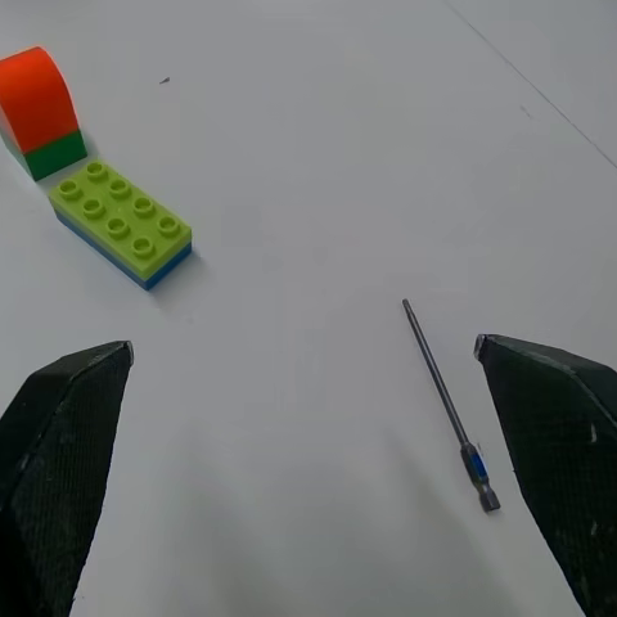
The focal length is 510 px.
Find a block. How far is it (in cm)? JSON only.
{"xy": [138, 234], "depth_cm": 22.7}
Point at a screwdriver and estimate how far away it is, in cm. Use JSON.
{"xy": [472, 459], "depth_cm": 20.6}
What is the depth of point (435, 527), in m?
0.20
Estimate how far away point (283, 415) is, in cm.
21.2
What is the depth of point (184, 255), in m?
0.24
